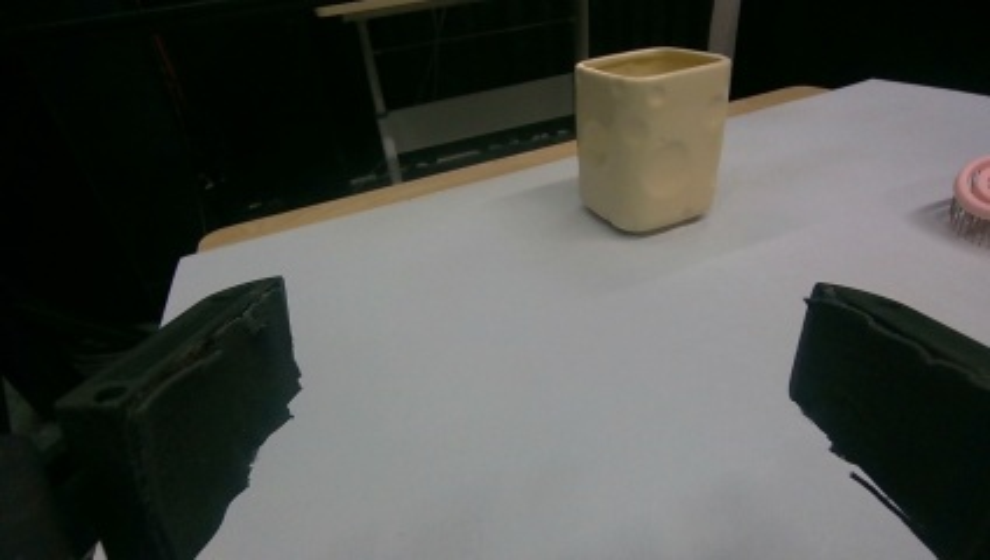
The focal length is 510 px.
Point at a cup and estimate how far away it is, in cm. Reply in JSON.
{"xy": [652, 131], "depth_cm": 32.1}
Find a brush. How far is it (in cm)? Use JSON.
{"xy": [974, 197], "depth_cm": 31.3}
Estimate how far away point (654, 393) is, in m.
0.243
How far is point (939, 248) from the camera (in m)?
0.316
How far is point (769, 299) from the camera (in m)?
0.292
